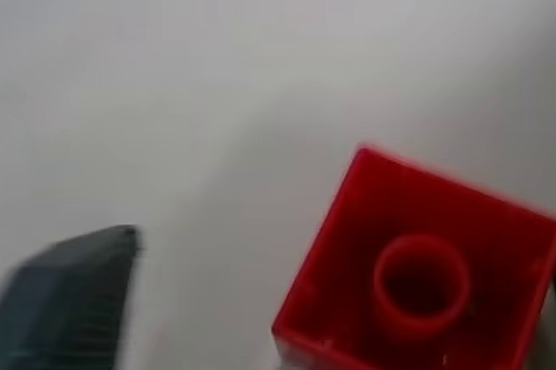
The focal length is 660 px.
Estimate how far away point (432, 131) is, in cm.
11.8
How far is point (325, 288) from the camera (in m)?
0.096
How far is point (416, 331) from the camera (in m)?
0.091
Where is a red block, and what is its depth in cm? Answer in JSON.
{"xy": [419, 293], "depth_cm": 10.1}
